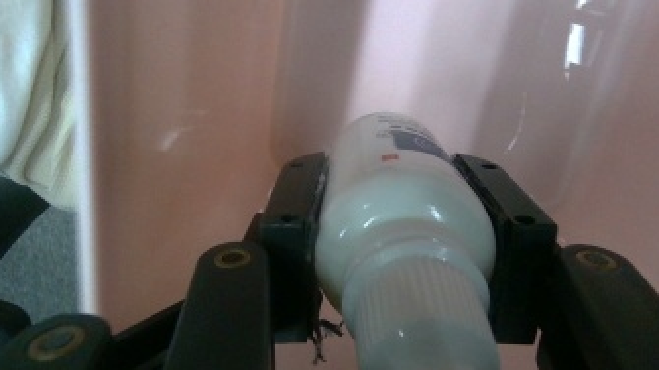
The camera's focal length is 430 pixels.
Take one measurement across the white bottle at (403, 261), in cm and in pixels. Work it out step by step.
True span ≈ 3.1 cm
Edges: (315, 264), (492, 258)
Apparent span = √((492 − 315)² + (264 − 258)²) = 177 px
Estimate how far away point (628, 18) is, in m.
0.168
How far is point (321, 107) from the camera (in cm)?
19.1
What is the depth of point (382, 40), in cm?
17.9
